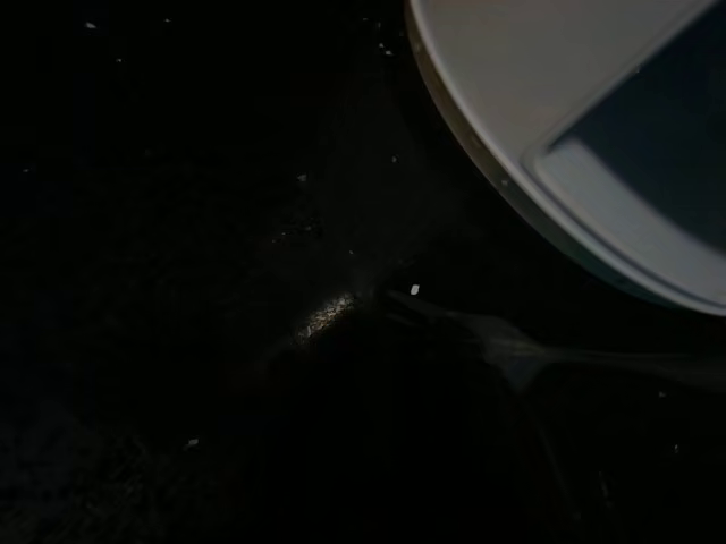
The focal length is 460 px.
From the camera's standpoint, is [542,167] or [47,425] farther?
[542,167]

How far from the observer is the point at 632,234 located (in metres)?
0.178

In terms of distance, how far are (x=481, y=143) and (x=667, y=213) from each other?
0.274 ft

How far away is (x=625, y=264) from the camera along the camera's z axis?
0.172m

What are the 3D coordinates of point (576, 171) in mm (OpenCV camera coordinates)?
(80, -38, 178)

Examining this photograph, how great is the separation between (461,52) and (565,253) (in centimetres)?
8.8

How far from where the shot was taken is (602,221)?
0.572 ft

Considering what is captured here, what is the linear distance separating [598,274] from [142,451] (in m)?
0.161

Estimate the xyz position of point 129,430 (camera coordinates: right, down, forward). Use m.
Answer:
(-0.058, 0.039, 0.113)

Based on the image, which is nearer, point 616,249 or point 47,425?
point 47,425

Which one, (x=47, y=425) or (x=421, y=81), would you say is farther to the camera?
(x=421, y=81)

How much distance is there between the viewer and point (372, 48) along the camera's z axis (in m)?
0.189

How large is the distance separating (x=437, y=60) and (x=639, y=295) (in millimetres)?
122

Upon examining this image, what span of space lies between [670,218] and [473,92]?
3.80 inches

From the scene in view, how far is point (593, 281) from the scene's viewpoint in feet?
0.568

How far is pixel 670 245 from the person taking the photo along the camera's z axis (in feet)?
0.607

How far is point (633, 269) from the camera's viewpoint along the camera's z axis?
0.173 meters

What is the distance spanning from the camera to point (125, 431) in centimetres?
11.5

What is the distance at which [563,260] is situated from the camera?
0.580ft

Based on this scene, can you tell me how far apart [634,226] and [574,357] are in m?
0.101

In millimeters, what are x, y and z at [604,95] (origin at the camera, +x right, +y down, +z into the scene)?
(74, -55, 147)
